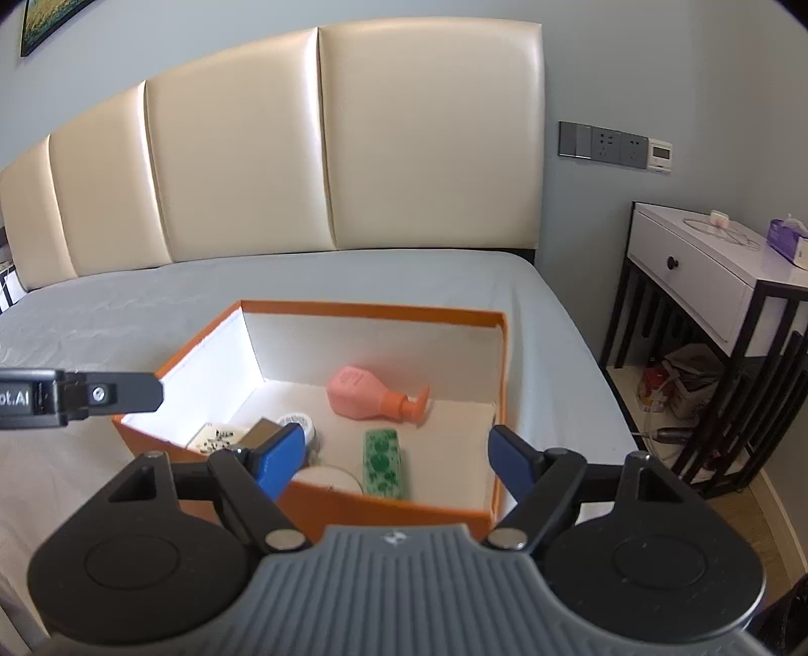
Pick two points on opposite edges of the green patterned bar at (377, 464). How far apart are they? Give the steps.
Physical span ≈ 3.2 cm
Endpoints: (362, 466), (402, 462)
Span in pixels = √((402 - 362)² + (466 - 462)²) = 40 px
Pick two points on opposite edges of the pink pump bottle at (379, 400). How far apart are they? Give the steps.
Physical span ≈ 11.0 cm
Endpoints: (326, 385), (427, 414)
Span in pixels = √((427 - 326)² + (414 - 385)²) = 105 px
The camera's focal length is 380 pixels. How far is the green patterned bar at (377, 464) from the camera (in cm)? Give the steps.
Distance = focal length × physical span / span in pixels = 380 × 3.2 / 40 = 30.4 cm
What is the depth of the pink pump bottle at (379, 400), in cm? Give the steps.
Distance = focal length × physical span / span in pixels = 380 × 11.0 / 105 = 39.8 cm
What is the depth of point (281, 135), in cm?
71.4
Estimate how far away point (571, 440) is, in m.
0.356
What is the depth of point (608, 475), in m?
0.080
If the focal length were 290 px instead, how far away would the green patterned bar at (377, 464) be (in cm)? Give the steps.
Distance = focal length × physical span / span in pixels = 290 × 3.2 / 40 = 23.2 cm
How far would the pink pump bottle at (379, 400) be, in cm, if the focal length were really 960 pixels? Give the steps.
Distance = focal length × physical span / span in pixels = 960 × 11.0 / 105 = 100.6 cm
